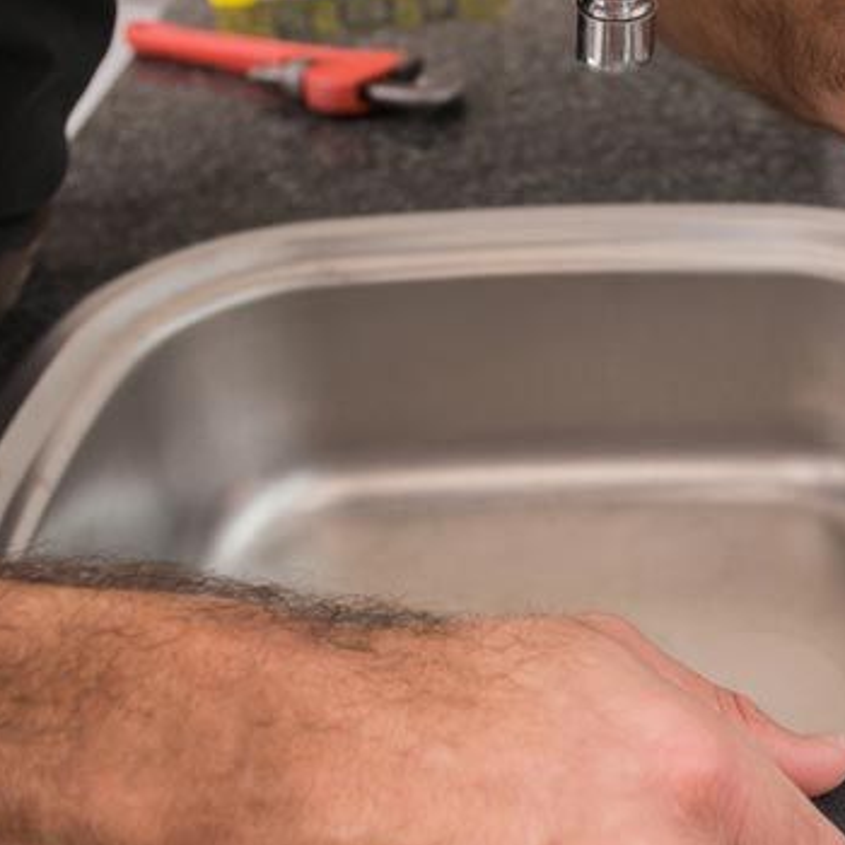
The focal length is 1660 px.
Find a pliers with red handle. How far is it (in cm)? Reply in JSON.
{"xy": [305, 68], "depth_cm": 85.8}
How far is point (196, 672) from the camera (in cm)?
39.1
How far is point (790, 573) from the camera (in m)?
0.752
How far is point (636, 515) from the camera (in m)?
0.778
